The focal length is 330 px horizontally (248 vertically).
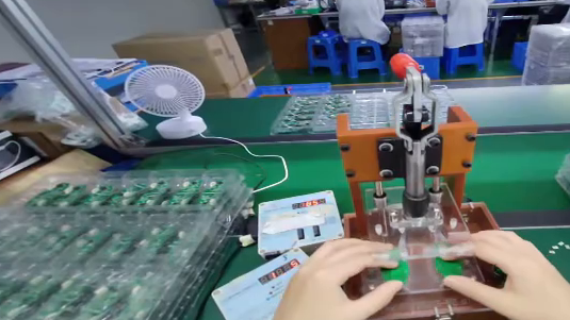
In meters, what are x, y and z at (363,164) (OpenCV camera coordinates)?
(0.071, 0.006, 0.299)

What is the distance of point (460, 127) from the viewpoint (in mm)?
263

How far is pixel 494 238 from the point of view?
29.8 cm

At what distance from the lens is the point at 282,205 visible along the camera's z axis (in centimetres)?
54.6

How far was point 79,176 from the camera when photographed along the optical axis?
71.3cm

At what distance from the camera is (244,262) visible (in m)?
0.514

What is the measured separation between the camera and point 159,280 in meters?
0.449

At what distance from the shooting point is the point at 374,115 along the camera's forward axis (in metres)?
0.904

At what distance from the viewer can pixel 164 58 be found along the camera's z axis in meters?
2.047

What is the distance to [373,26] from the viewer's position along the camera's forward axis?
305.5 cm

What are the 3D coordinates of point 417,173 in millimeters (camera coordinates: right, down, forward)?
(105, 15, 254)
